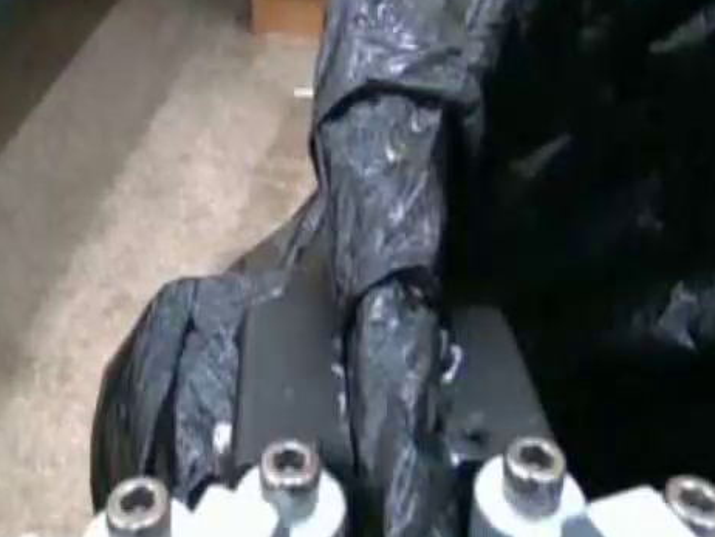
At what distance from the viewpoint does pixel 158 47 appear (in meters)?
1.01

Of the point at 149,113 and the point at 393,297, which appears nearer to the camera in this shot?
the point at 393,297

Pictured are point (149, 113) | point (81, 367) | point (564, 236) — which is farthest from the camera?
point (149, 113)

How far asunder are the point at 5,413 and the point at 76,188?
0.843 feet

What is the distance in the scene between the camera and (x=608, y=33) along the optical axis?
0.506 feet

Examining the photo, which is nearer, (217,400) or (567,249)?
(217,400)

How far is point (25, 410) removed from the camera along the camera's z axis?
0.61 metres

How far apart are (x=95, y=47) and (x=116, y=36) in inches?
1.40

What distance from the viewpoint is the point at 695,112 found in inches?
6.85

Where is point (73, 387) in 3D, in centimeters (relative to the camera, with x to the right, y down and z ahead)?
(-24.4, 7.6, 62.6)

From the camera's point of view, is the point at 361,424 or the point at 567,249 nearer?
the point at 361,424

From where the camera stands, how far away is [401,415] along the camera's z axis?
9.8 centimetres

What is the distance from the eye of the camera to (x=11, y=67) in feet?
3.15

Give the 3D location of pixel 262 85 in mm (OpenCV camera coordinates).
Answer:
(-123, -174, 958)

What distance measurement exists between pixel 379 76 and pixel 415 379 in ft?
0.12

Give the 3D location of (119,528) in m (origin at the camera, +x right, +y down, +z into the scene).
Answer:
(-0.028, 0.023, 0.087)

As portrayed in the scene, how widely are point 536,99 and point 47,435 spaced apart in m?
0.54

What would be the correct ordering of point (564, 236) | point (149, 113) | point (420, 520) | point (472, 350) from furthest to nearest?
point (149, 113) → point (564, 236) → point (472, 350) → point (420, 520)

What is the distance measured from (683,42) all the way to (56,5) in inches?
42.74

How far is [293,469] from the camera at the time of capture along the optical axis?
0.313ft

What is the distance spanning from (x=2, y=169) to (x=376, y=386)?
2.721 ft

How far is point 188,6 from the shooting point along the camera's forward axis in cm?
109.4

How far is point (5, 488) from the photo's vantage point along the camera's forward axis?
557 millimetres
